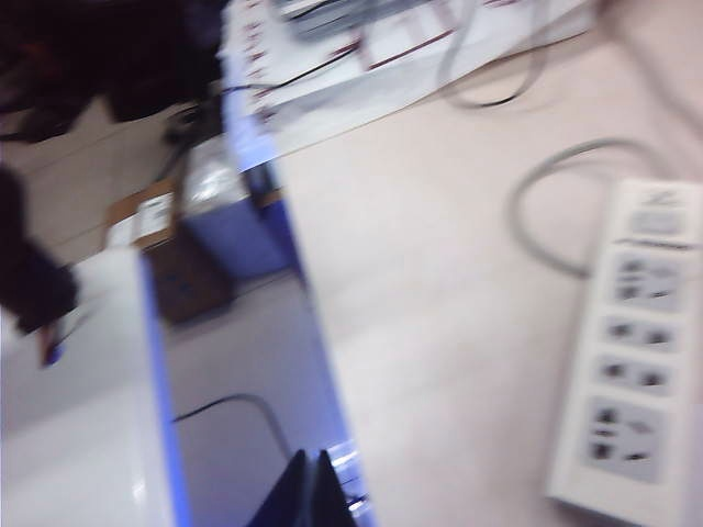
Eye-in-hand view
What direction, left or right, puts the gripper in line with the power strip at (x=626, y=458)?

Right.

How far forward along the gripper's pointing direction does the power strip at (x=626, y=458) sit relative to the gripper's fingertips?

Roughly 0.091 meters.

